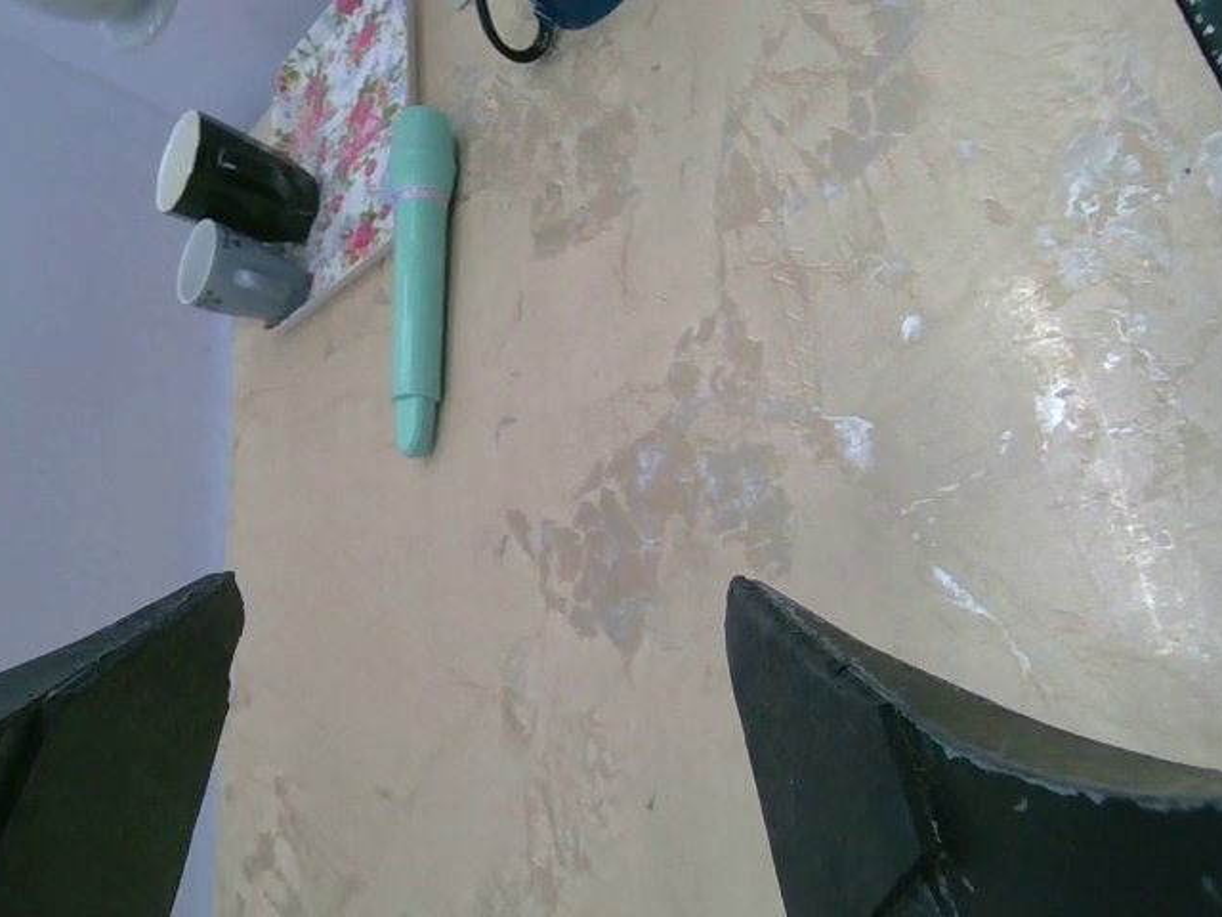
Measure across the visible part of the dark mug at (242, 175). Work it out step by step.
Actual size ≈ 7.3 cm
Edge pixels: (227, 227), (253, 139)
Size in the image = √((253 − 227)² + (227 − 139)²) = 92 px
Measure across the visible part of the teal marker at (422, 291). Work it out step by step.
Actual size ≈ 23.2 cm
Edge pixels: (422, 106), (422, 455)
Size in the image = 455 − 106 = 349 px
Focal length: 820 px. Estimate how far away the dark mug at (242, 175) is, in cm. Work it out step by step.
Depth = focal length × actual size ÷ size in the image = 820 × 7.3 ÷ 92 = 65.1 cm
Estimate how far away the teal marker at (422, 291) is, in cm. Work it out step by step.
Depth = focal length × actual size ÷ size in the image = 820 × 23.2 ÷ 349 = 54.5 cm
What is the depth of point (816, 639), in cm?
10.9
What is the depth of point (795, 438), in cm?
34.2
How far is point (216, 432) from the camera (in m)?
0.798
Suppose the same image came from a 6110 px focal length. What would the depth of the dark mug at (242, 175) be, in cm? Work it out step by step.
Depth = focal length × actual size ÷ size in the image = 6110 × 7.3 ÷ 92 = 484.8 cm
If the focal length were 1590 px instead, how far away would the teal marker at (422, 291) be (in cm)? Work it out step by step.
Depth = focal length × actual size ÷ size in the image = 1590 × 23.2 ÷ 349 = 105.7 cm
